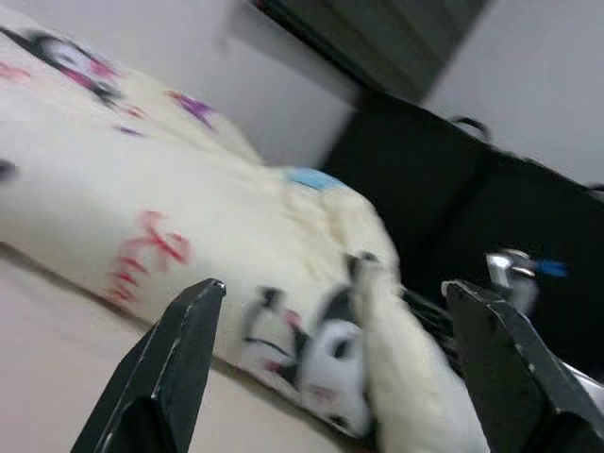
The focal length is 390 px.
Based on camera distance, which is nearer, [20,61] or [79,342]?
[79,342]

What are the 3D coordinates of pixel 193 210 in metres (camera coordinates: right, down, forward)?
(-0.101, -0.013, 0.344)

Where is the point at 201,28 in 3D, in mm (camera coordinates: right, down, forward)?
(-247, -458, 893)

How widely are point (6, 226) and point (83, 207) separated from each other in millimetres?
58

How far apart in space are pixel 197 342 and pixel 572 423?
7.4 centimetres

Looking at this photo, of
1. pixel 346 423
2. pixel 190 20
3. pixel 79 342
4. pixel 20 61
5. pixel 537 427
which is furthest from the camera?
pixel 190 20

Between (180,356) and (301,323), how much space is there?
26.3 cm

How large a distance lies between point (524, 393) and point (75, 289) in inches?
13.71

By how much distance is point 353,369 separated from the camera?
340 millimetres

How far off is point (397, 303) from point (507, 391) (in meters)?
0.302

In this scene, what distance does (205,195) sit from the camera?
368mm

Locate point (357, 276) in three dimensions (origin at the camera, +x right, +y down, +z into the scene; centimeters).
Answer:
(5.0, 5.1, 38.5)

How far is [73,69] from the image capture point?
0.643 metres

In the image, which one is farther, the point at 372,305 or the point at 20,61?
the point at 20,61

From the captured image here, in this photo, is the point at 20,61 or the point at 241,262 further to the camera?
the point at 20,61

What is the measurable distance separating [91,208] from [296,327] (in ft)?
0.645

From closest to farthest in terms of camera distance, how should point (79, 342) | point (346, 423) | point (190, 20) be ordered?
point (79, 342)
point (346, 423)
point (190, 20)

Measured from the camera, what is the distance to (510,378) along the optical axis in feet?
0.252

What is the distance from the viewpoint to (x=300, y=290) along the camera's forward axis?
1.119 feet

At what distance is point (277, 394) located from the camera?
0.354 meters

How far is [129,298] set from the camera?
1.044ft

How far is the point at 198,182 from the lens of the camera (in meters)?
0.380

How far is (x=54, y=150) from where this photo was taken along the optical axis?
321mm
